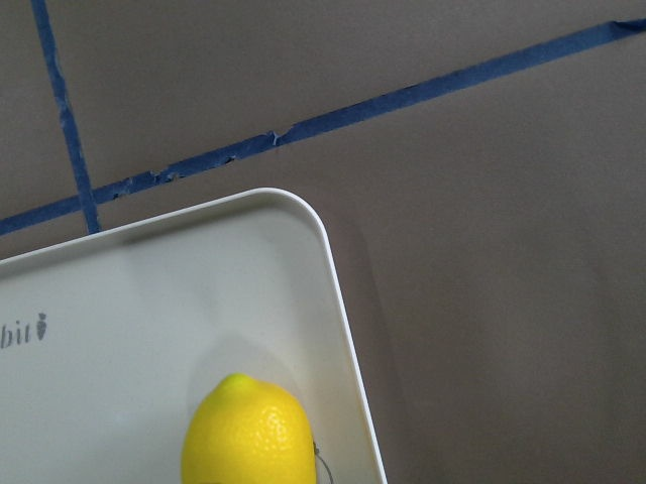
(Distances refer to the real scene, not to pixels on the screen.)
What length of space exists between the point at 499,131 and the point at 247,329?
0.575 ft

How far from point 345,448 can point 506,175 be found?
171mm

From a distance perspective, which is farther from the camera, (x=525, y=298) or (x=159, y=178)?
(x=159, y=178)

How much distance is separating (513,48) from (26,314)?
332 millimetres

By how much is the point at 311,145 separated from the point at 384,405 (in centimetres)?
15.0

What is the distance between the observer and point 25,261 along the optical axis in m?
0.293

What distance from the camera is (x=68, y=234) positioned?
11.68 inches

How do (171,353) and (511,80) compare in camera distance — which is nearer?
(511,80)

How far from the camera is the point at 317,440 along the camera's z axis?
263 millimetres

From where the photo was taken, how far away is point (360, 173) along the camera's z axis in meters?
0.258

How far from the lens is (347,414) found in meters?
0.259

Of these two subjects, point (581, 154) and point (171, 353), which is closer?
point (581, 154)

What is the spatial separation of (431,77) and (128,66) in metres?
0.183

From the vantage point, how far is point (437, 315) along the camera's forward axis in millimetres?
250

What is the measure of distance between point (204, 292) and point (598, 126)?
9.04 inches

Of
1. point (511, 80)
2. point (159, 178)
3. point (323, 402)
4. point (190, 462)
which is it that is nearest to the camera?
point (190, 462)

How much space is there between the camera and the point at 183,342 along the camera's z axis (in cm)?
28.0

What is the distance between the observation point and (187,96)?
0.279 m

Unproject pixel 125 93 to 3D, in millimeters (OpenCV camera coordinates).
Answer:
(-123, -91, 288)

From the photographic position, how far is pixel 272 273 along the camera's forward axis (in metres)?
0.267

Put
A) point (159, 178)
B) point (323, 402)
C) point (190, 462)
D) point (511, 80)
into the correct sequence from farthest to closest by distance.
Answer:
point (159, 178) > point (323, 402) > point (511, 80) > point (190, 462)

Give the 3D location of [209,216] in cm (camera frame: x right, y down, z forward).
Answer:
(-6.7, -1.4, 27.3)

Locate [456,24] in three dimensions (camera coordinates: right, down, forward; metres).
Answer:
(0.070, -0.114, 0.246)
